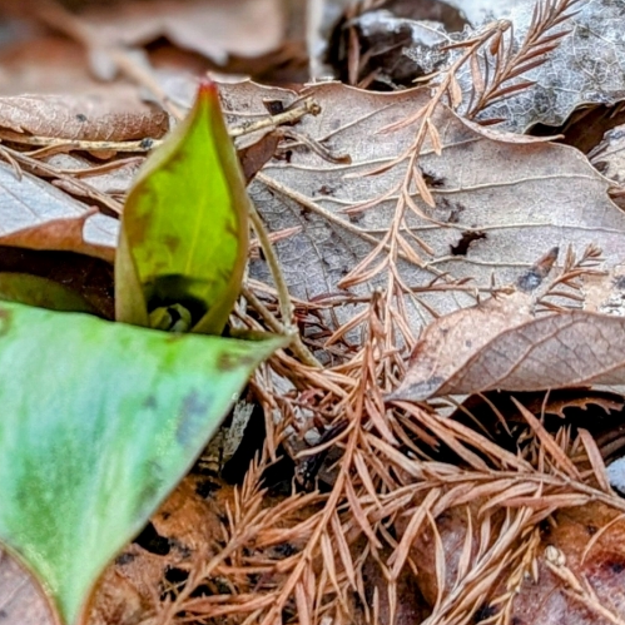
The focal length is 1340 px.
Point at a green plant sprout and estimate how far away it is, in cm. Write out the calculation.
Pixel: (93, 377)
Opposite edges: (5, 546), (216, 90)
Span in pixels = sqrt((216 - 5)**2 + (546 - 90)**2) = 502 px
Real span ~ 8.1 cm
Depth = focal length * real span / span in pixels = 1340 * 8.1 / 502 = 21.6 cm
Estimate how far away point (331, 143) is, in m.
0.318
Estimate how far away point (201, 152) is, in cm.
22.5
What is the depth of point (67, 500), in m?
0.206
